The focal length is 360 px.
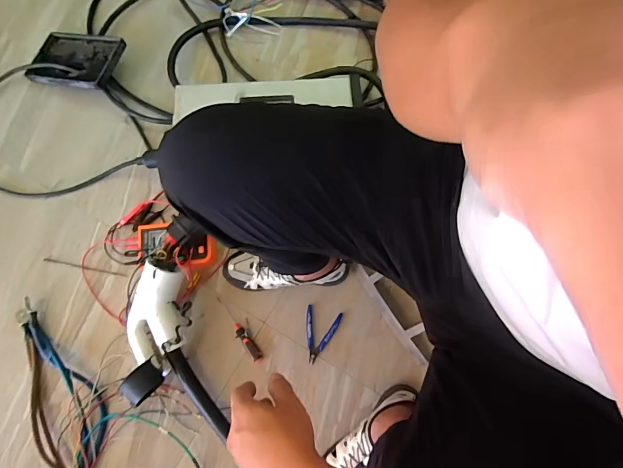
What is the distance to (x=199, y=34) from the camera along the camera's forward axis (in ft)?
3.385

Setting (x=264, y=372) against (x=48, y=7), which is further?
(x=48, y=7)

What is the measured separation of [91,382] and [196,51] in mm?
876

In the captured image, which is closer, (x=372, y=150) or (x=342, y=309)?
(x=372, y=150)

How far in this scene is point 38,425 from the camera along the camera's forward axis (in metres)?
0.747

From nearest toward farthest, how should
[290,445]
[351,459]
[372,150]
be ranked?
[290,445] → [372,150] → [351,459]

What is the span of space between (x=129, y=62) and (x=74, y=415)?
923mm

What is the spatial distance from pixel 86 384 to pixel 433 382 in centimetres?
71.4

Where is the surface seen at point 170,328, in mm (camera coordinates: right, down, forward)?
(-280, 188, 716)

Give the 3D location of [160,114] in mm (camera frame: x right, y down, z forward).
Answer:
(-406, -322, 968)

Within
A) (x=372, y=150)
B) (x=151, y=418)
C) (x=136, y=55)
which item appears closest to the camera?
(x=372, y=150)

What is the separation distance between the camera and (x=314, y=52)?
1030 millimetres

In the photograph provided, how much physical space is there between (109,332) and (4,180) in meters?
0.540

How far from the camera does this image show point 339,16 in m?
1.059

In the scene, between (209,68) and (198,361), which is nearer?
(198,361)

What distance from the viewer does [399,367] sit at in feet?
2.644

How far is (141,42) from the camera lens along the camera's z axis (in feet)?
3.467

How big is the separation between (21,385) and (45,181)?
499 mm

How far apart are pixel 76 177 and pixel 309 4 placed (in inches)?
32.09

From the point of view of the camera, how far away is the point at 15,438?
29.81 inches

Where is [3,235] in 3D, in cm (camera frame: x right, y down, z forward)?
(-75.4, 0.3, 88.1)

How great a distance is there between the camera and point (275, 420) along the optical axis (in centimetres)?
31.5

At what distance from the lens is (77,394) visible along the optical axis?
0.745 metres
